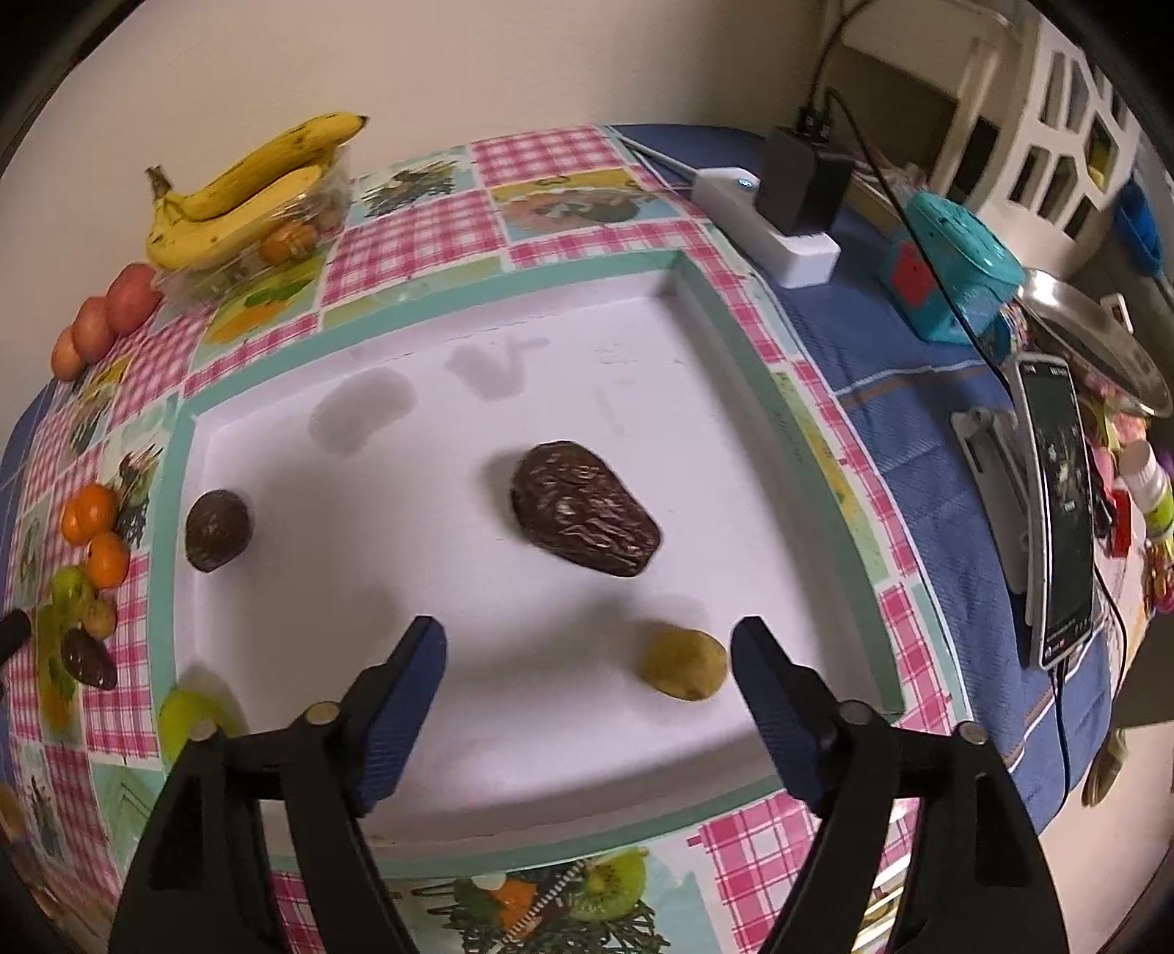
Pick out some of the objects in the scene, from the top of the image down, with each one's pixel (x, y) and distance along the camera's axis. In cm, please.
- black power adapter: [805, 177]; 17.7 cm
- white power strip: [727, 195]; 23.8 cm
- white tray: [374, 474]; 18.2 cm
- brown wrinkled eggplant: [565, 499]; 14.2 cm
- dark brown avocado: [219, 525]; 14.6 cm
- yellow round potato: [684, 664]; 13.3 cm

